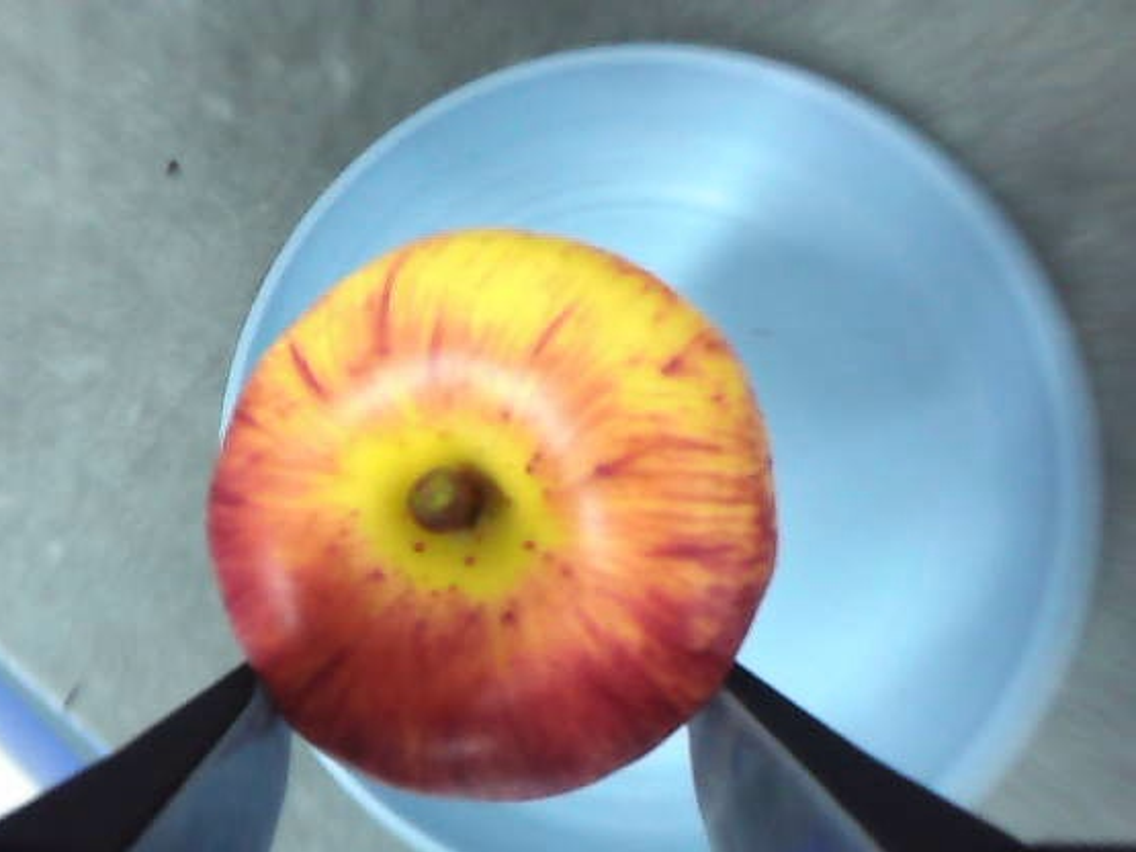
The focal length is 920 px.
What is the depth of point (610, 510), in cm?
9.6
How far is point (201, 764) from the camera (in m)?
0.093
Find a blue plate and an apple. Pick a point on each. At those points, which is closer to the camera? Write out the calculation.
Blue plate: pixel (893, 318), depth: about 21.0 cm
Apple: pixel (492, 523), depth: about 10.0 cm
Depths: 10.0 < 21.0
Answer: apple
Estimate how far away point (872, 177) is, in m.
0.204
